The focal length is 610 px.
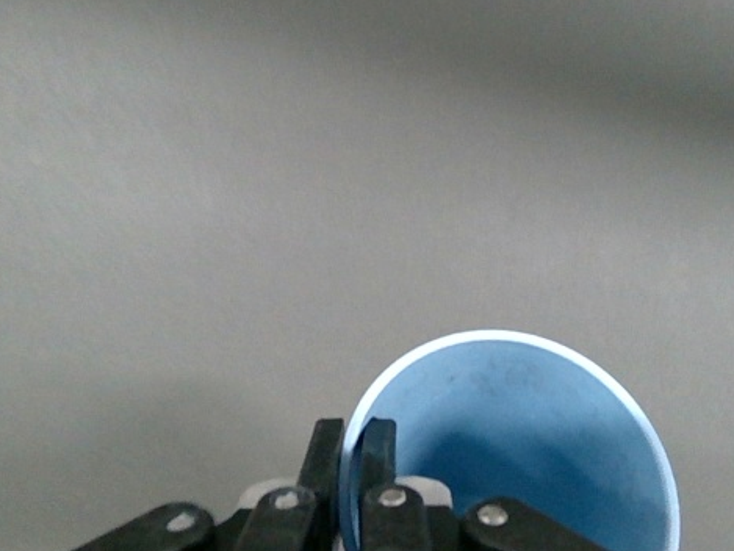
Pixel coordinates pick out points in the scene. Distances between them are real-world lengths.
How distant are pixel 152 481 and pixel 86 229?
14.3cm

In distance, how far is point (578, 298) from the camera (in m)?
0.37

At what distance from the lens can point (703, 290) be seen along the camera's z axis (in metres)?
0.38

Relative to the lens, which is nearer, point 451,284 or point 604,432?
point 604,432

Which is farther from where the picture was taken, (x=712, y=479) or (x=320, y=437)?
(x=712, y=479)

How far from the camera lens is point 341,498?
0.14m

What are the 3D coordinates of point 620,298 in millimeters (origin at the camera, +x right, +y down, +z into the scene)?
(159, 14, 374)

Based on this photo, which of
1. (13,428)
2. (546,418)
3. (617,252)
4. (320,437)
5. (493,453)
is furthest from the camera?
(617,252)

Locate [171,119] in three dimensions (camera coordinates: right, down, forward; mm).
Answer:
(-112, -89, 348)

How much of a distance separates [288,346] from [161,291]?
3.02 inches

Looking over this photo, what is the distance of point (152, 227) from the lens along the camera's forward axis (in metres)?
0.34

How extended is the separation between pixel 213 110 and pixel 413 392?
0.24m

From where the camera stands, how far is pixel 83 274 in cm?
33.9

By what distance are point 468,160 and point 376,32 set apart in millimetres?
96

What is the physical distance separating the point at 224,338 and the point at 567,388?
0.22 metres

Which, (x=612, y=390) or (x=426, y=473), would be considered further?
(x=426, y=473)

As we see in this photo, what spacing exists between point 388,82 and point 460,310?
145 mm

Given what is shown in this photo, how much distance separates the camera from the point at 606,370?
0.37 metres

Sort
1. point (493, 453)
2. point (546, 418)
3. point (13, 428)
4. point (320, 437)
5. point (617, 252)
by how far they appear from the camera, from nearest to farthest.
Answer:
point (320, 437), point (546, 418), point (493, 453), point (13, 428), point (617, 252)

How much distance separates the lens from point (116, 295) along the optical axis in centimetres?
34.0

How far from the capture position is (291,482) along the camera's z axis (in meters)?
0.13

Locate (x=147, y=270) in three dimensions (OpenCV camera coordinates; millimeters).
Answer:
(-122, -3, 343)

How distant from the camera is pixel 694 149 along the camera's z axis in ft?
1.26
